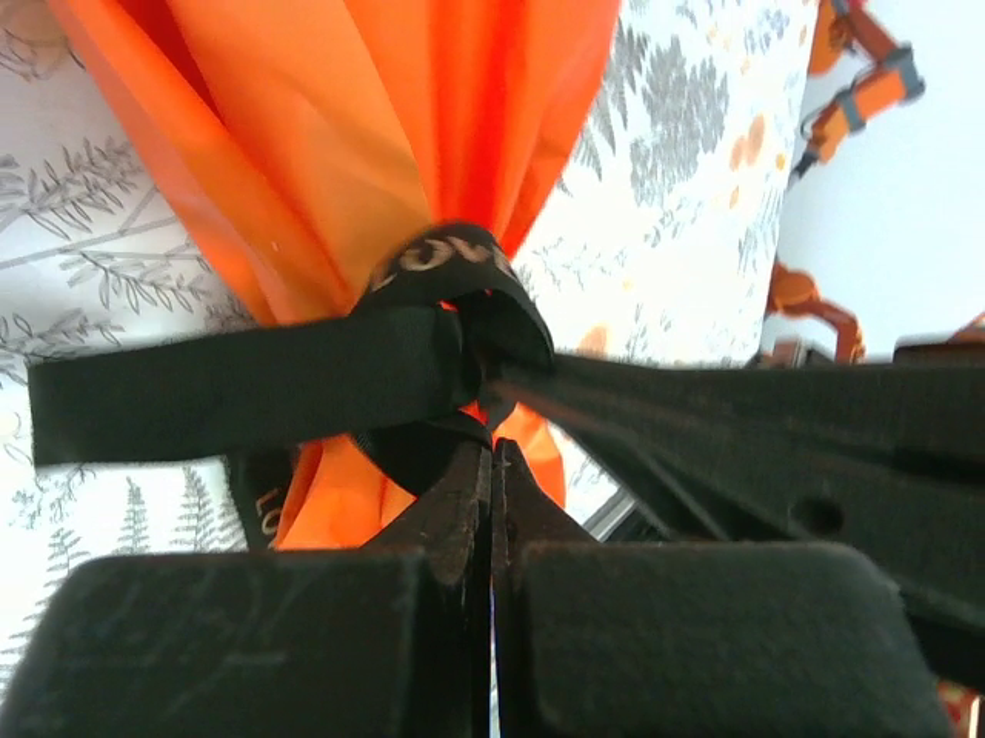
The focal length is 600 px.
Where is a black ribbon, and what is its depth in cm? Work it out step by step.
Location: (385, 375)
Edges: (132, 462), (543, 321)
Size in pixels = sqrt((543 - 132)^2 + (462 - 321)^2) = 435 px
Actual size: about 9.2 cm
Depth = focal length * actual size / size in pixels = 600 * 9.2 / 435 = 12.7 cm
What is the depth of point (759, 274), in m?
0.65
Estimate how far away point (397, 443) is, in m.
0.14
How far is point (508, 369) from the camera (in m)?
0.14
